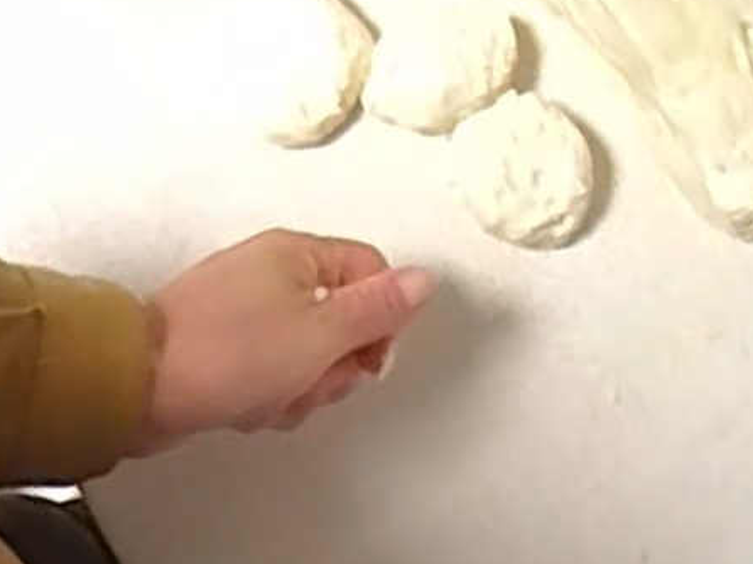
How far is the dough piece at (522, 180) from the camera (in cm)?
55.0
